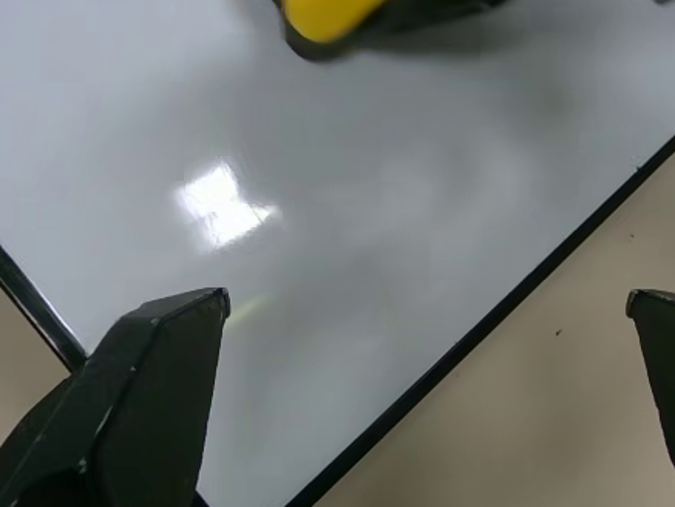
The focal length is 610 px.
depth of the point at 351,206
Roughly is fine. Say it as you would aloud. -> Six inches.
If I drew a straight line from the point at 351,206 to the point at 573,272, how long would it be? Roughly is fine. Say it as you would aloud. -> Three inches.
Can you tell if the point at 50,272 is closer to the camera than the point at 159,408? Reply YES or NO. -> NO.
Depth estimate for the point at 573,272, please. Roughly is fine. Say it as you would aloud. -> Seven inches.
Please give distance of the point at 431,381 from the point at 25,124. Roughly is fine. Say it as you would aloud. -> Five inches.
What is the Euclidean distance between the point at 159,408 and the point at 433,155? Roughly is fine. Say it as you would aloud. -> Five inches.
Pick the nearer of the point at 25,124 and the point at 433,155. -> The point at 25,124.
Say the depth of the point at 431,381. Roughly is fine. Say it as you would aloud. -> Six inches.
